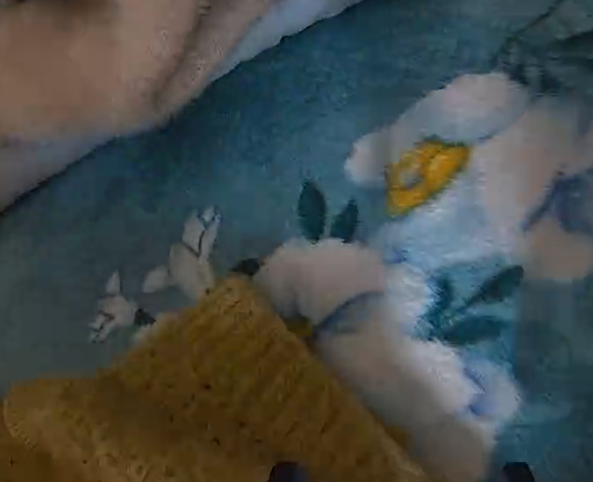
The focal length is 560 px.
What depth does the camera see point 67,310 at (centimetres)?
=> ~28.6 cm
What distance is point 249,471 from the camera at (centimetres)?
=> ~14.3 cm
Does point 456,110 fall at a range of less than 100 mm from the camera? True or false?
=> false
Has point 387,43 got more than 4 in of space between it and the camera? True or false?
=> true
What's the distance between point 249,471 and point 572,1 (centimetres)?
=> ~19.3 cm
